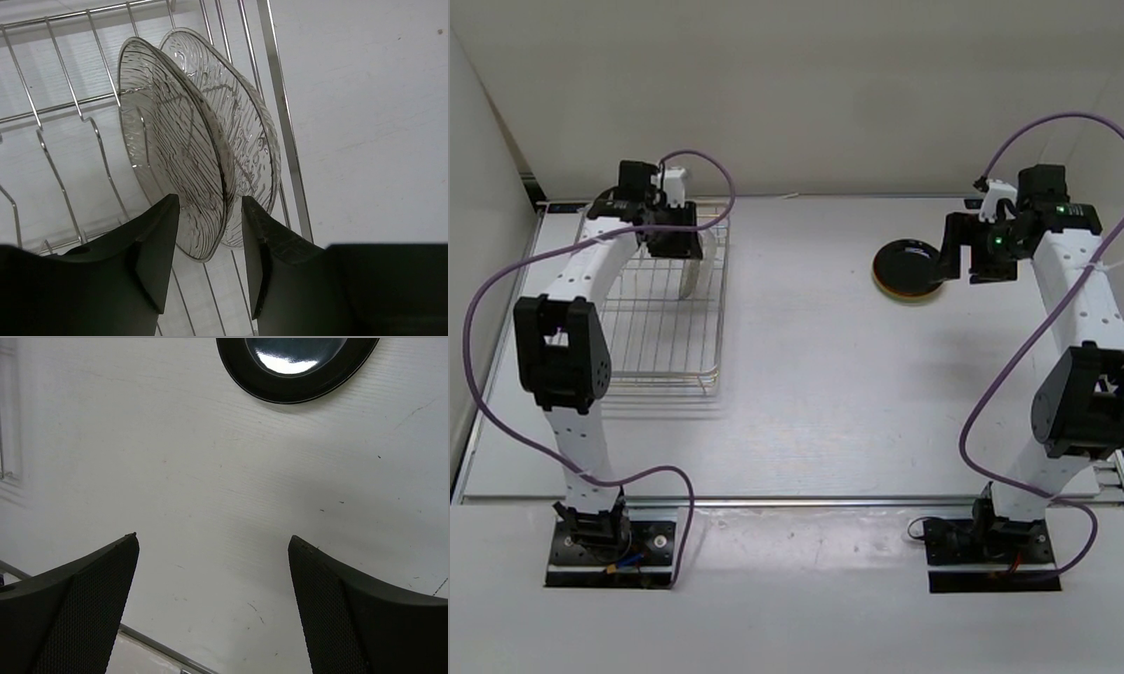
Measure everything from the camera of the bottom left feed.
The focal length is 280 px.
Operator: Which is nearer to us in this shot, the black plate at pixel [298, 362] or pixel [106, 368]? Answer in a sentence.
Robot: Looking at the black plate at pixel [298, 362] and pixel [106, 368], what sits nearer the lens is the black plate at pixel [298, 362].
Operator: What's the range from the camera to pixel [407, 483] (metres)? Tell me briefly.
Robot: Pixel [407, 483] is at a depth of 0.268 m.
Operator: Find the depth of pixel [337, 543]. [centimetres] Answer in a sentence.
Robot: In this image, the depth of pixel [337, 543] is roughly 30.7 cm.
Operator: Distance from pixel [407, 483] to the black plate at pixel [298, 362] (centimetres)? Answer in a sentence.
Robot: A straight line from the black plate at pixel [298, 362] to pixel [407, 483] would be 15.9 cm long.
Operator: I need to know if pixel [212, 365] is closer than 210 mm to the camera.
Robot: No
